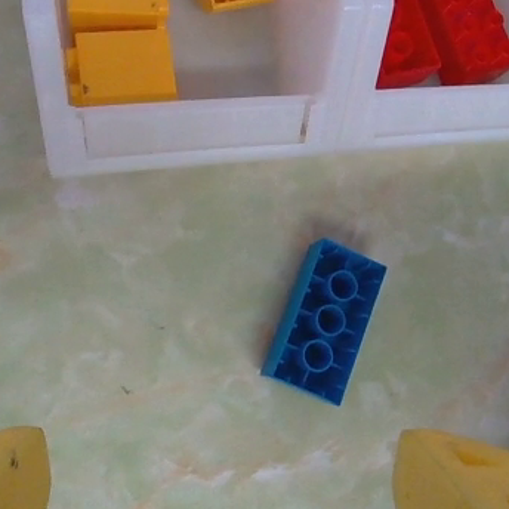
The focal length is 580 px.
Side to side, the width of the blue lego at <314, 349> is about 3 cm.
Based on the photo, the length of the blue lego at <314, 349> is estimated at 6 cm.
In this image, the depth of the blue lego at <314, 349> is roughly 25 cm.
